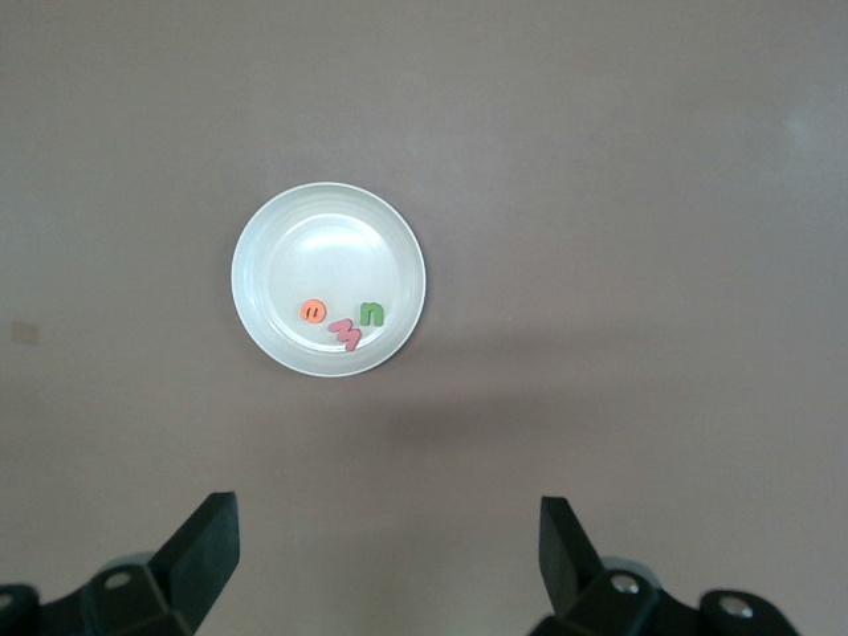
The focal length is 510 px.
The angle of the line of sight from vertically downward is 7 deg.
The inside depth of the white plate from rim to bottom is 0.018 m.
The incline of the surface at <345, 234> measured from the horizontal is 2 deg.
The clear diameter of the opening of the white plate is 0.187 m.
